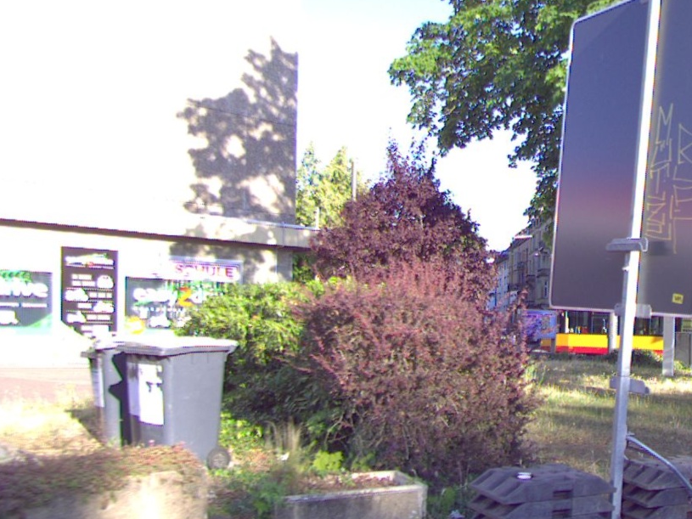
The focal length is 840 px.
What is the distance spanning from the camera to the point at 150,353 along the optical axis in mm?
6843

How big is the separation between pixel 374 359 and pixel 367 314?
0.35 m

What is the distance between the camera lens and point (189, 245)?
26.0 m

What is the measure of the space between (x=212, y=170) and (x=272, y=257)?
3.13m

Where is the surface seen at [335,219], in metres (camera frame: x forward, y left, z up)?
(12.87, 0.11, 0.57)

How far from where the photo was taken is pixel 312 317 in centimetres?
697

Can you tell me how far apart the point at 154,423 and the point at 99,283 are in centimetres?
1821

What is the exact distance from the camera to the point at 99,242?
24506mm

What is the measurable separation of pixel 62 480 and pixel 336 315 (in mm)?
2553

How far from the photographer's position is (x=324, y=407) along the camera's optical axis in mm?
7040

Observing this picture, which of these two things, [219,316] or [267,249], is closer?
[219,316]

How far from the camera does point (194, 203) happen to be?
26137mm

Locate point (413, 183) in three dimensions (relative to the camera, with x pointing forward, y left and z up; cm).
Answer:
(1279, -103, 109)

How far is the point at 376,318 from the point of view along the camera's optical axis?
21.5 feet

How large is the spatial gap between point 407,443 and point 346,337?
2.89 ft

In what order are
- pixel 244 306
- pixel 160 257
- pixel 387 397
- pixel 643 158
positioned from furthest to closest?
pixel 160 257 → pixel 244 306 → pixel 387 397 → pixel 643 158

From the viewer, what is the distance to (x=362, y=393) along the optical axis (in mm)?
6112

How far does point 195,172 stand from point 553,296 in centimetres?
2117

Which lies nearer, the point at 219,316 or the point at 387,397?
the point at 387,397

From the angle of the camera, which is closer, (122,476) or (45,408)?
(122,476)

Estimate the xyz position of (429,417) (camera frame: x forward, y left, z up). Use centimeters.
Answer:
(599, -60, -109)

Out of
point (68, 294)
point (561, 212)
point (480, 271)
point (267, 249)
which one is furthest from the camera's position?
point (267, 249)

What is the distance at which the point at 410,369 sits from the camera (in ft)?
19.8
